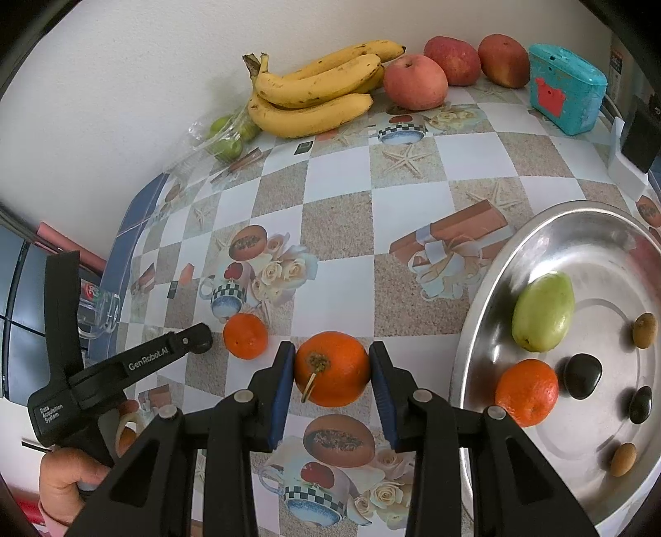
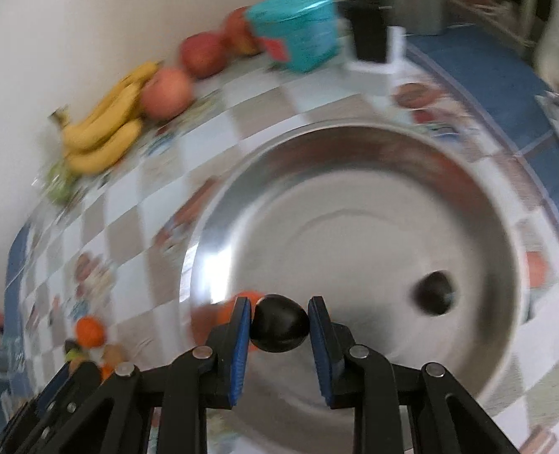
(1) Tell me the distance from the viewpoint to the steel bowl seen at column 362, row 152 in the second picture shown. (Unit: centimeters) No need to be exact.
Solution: 19 centimetres
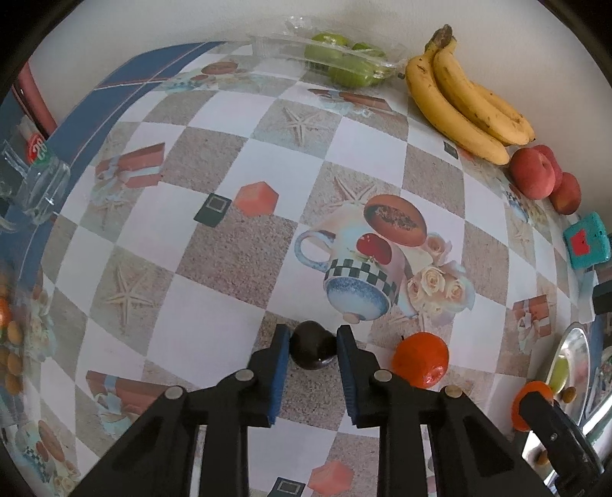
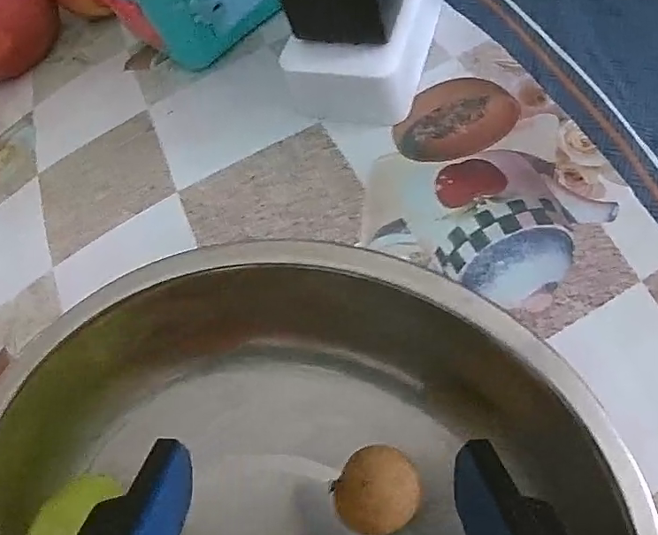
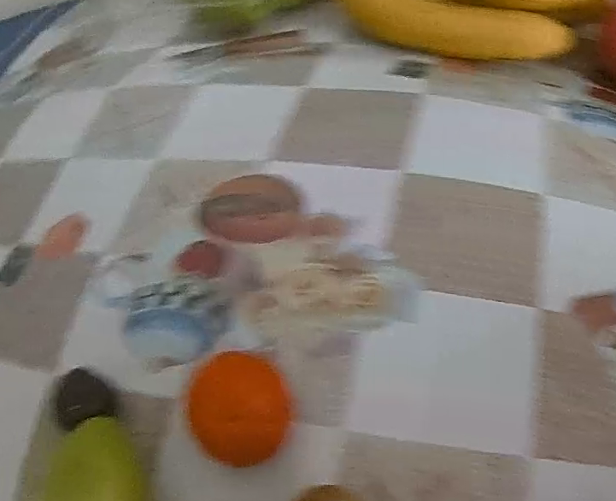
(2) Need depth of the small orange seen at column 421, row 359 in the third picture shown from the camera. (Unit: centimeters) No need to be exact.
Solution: 11 centimetres
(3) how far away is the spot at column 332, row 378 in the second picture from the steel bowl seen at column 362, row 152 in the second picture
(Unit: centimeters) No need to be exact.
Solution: 17 centimetres
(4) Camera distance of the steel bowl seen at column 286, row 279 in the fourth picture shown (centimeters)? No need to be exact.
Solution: 16 centimetres
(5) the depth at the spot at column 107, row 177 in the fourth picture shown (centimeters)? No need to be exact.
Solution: 24 centimetres
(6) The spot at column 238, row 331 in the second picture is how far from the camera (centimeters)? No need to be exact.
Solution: 9 centimetres
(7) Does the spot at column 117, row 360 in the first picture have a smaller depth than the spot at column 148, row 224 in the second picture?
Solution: Yes
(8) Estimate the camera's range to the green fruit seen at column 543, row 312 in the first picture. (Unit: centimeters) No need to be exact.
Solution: 10 centimetres
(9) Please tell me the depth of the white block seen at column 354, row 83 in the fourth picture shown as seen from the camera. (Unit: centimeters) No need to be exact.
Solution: 20 centimetres
